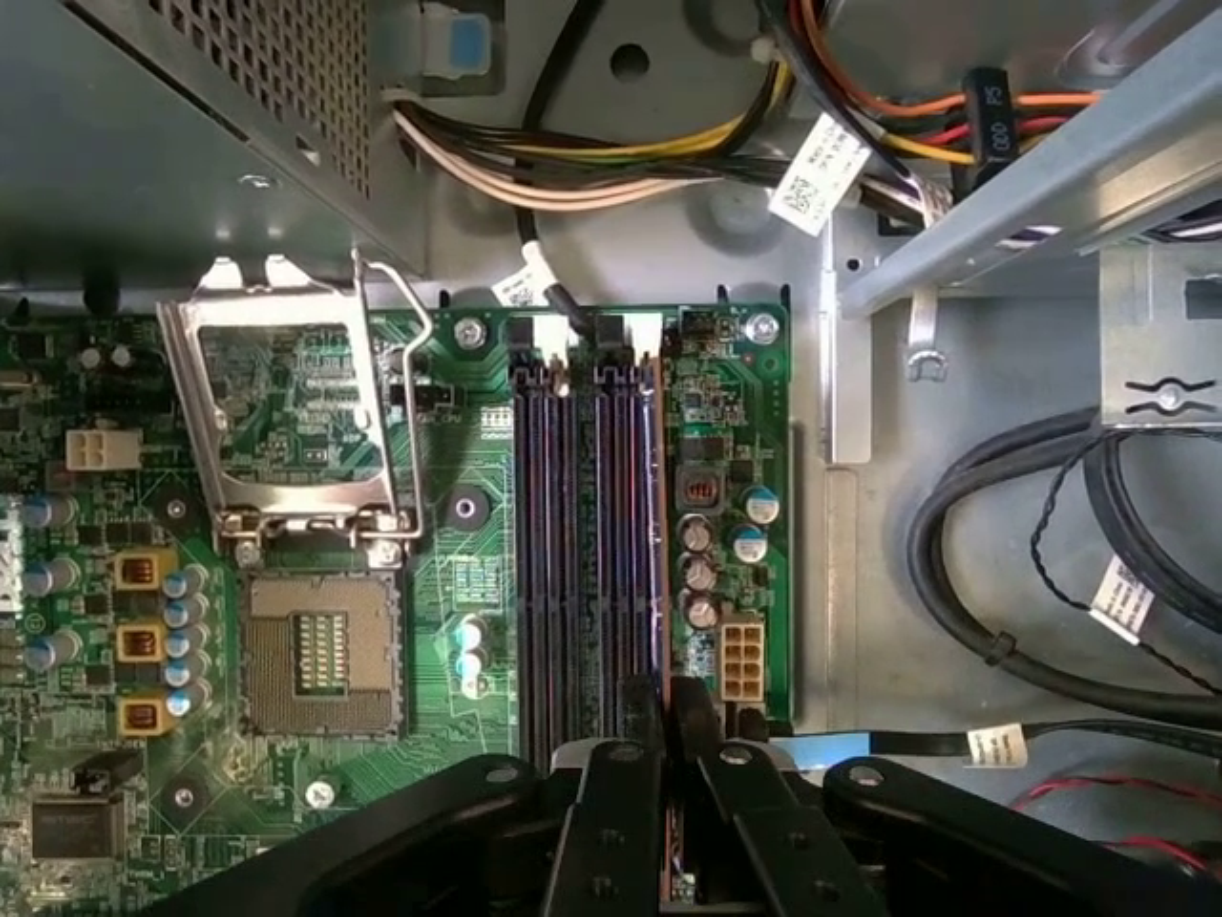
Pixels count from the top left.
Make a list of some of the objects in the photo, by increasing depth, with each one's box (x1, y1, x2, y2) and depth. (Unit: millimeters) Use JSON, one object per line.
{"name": "metal bracket", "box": [840, 10, 1222, 319], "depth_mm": 80}
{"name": "black cable", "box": [756, 0, 913, 181], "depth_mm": 139}
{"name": "metal bracket", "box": [1100, 243, 1222, 428], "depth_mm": 141}
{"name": "metal bracket", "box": [907, 287, 949, 382], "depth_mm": 156}
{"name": "black cable", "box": [1085, 436, 1222, 632], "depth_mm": 168}
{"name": "black cable", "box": [708, 63, 781, 157], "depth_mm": 174}
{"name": "colorful wire bundle", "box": [388, 63, 792, 212], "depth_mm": 181}
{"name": "green motherboard", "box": [0, 304, 790, 915], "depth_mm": 185}
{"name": "black cable", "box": [869, 718, 1222, 760], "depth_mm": 185}
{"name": "metal CPU socket bracket", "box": [157, 256, 433, 569], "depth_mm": 186}
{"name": "metal bracket", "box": [817, 208, 874, 466], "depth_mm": 189}
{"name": "black cable", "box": [905, 413, 1222, 728], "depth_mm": 194}
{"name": "black cable", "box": [516, 0, 605, 245], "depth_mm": 194}

